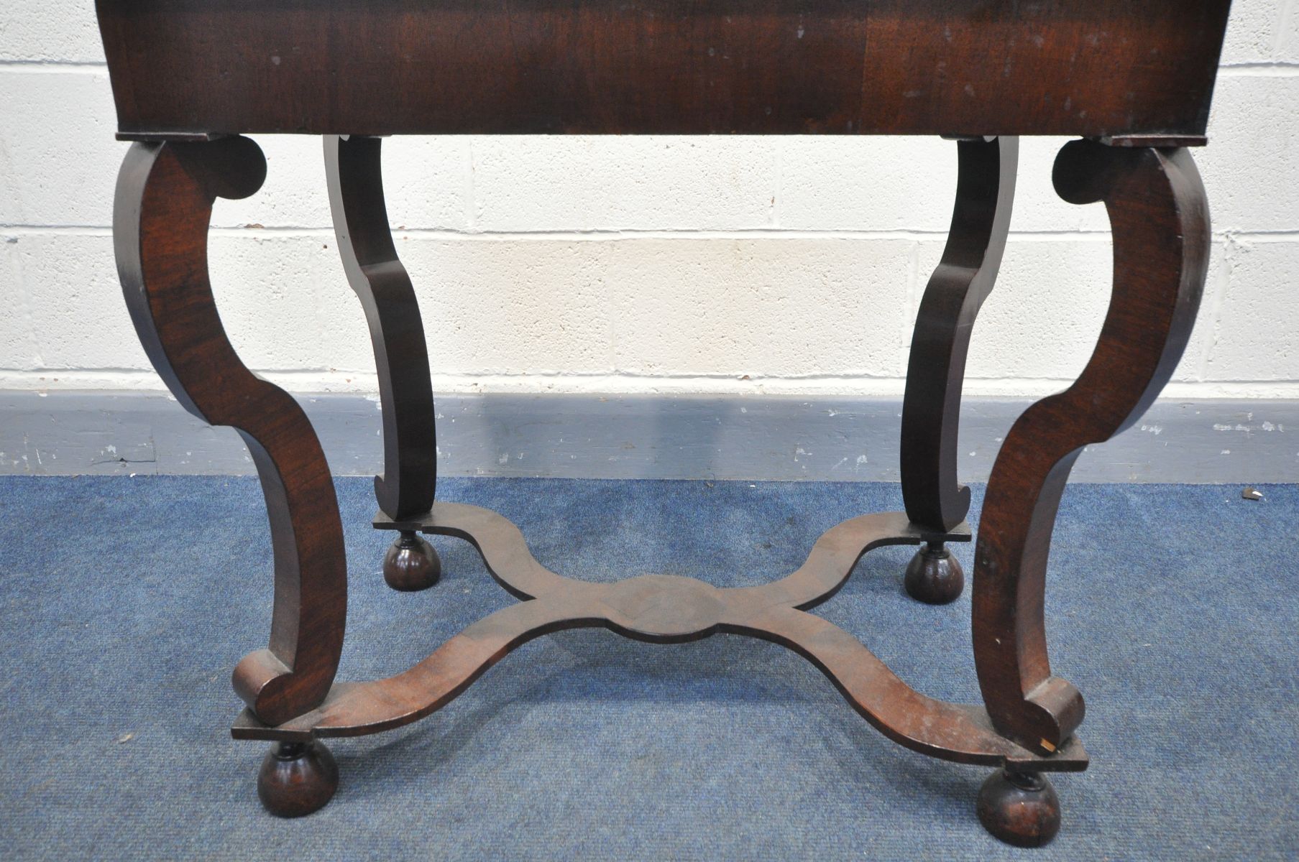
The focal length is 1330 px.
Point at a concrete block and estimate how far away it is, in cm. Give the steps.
Pixel: (759, 307)
Opposite edges: (611, 307), (904, 307)
Size in pixels = 904 - 611 = 293 px
True size ≈ 39.9 cm
Distance = focal length * true size / size in pixels = 1330 * 39.9 / 293 = 181.1 cm
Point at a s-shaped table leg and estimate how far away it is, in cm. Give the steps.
Pixel: (1056, 442)
Opposite edges: (983, 821), (1160, 151)
Size in pixels = sqrt((1160 - 983)^2 + (821 - 151)^2) = 693 px
True size ≈ 53.9 cm
Distance = focal length * true size / size in pixels = 1330 * 53.9 / 693 = 103.4 cm
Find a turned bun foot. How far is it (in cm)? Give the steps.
Pixel: (296, 778)
Opposite edges: (262, 799), (333, 757)
Size in pixels = sqrt((333 - 262)^2 + (799 - 757)^2) = 82 px
True size ≈ 7.2 cm
Distance = focal length * true size / size in pixels = 1330 * 7.2 / 82 = 116.8 cm
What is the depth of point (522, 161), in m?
1.736
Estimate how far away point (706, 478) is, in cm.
188.1
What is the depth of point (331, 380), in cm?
186.2
